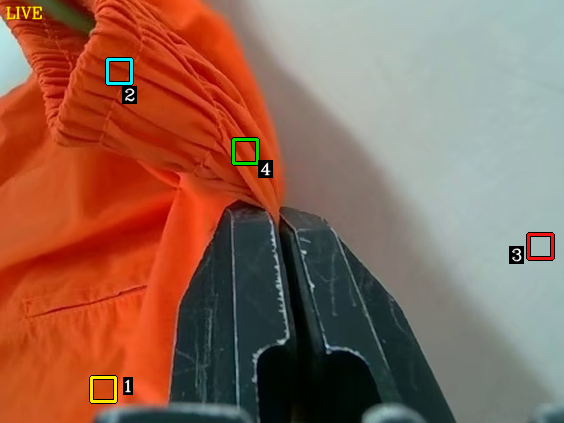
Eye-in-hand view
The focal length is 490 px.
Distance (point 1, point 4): 10 cm
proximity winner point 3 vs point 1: point 3
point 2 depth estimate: 8 cm
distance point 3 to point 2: 10 cm
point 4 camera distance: 9 cm
